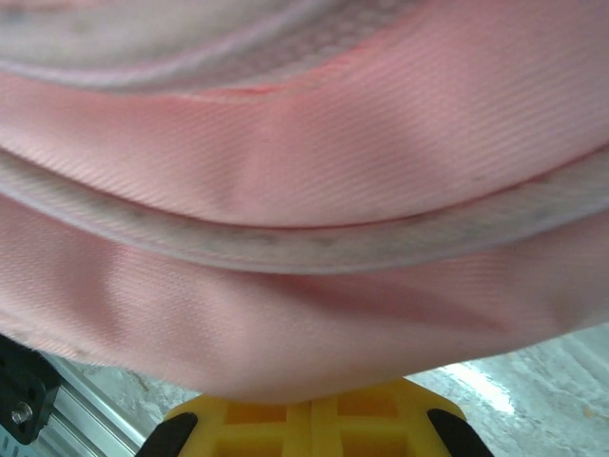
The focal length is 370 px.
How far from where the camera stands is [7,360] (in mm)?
245

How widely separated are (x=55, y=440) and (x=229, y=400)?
277 mm

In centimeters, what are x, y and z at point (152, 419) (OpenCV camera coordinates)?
(-8.9, 11.1, 21.5)

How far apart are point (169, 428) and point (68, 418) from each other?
0.828 feet

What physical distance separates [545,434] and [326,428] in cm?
12.4

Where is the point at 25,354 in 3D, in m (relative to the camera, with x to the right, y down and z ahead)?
(-0.183, 0.082, 0.240)

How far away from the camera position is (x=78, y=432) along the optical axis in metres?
0.246

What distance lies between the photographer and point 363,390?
0.071m

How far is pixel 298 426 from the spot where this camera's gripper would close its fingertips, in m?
0.034

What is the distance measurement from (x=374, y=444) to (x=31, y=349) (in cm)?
26.9

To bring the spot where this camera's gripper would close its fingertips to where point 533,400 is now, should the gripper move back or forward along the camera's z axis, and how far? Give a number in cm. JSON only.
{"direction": "forward", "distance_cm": 4.2}

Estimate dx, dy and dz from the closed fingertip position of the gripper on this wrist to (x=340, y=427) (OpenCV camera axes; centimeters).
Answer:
(0.4, -0.4, -3.4)

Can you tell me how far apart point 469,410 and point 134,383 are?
178mm

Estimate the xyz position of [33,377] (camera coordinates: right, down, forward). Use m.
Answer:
(-0.176, 0.096, 0.238)

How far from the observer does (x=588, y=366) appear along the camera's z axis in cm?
12.6

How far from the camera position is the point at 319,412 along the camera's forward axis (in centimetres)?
6.3

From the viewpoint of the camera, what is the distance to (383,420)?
0.200ft

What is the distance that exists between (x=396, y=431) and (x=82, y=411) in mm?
257

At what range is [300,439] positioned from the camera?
2.21 inches

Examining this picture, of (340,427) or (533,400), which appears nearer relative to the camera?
(340,427)

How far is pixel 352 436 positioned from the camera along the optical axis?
58mm

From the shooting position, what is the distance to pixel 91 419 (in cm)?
23.8

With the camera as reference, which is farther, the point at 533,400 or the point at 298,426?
the point at 533,400
